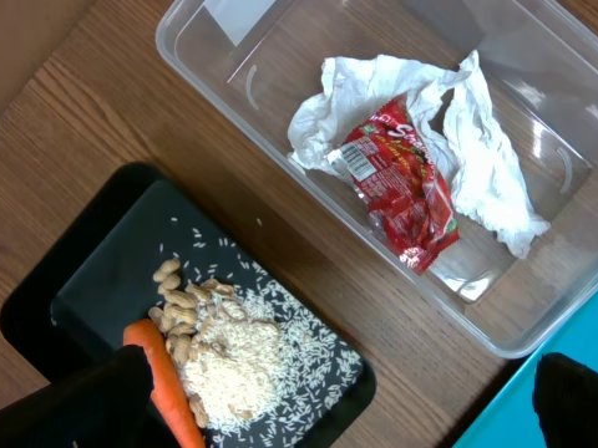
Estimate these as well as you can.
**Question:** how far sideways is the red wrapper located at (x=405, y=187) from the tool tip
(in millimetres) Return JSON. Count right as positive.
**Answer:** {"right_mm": 47}

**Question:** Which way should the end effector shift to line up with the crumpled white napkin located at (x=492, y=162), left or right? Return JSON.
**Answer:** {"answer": "right"}

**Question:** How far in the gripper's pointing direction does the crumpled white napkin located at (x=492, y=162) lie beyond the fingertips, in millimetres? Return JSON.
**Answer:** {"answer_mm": 235}

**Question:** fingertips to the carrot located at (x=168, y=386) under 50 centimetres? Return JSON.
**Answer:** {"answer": true}

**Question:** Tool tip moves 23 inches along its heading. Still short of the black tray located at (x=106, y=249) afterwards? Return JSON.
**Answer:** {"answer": false}

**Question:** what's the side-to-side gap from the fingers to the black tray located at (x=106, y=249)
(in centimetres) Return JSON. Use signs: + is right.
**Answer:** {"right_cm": -21.1}

